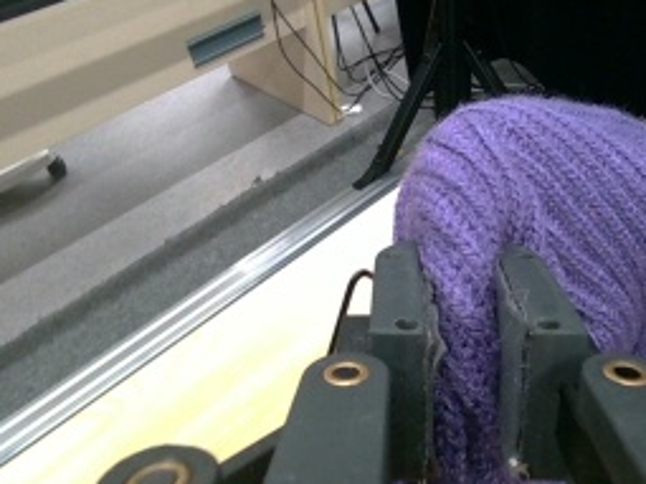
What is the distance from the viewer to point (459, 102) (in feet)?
5.041

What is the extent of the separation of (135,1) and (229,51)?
0.256m

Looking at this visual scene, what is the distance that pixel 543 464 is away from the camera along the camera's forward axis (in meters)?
0.077

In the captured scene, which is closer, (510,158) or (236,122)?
(510,158)

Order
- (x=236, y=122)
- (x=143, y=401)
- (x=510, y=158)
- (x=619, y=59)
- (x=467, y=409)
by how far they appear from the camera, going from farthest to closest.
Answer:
(x=236, y=122)
(x=619, y=59)
(x=143, y=401)
(x=510, y=158)
(x=467, y=409)

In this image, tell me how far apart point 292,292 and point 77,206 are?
1.344 m

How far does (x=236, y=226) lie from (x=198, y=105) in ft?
2.222

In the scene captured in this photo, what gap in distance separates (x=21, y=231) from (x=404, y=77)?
1243mm

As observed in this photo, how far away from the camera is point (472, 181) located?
0.353 feet

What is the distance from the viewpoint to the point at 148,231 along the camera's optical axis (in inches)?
59.22

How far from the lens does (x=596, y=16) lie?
1.289 metres

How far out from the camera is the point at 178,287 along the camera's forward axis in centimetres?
134.4

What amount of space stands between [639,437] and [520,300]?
1.16 inches

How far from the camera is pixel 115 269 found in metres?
1.420

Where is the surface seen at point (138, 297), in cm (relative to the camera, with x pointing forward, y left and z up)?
(134.3, 42.3, -13.0)

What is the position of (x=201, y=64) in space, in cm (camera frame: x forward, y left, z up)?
(141.0, 29.1, 43.4)

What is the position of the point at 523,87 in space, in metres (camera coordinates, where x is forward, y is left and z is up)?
(1.621, -0.611, 0.473)

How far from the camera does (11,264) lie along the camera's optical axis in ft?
4.921

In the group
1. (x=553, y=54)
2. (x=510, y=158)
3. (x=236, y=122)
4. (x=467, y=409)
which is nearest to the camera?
(x=467, y=409)

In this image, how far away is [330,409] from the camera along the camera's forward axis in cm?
6.3

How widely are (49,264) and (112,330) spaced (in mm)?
319

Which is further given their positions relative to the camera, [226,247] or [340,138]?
[340,138]

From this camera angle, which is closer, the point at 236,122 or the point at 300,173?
the point at 300,173
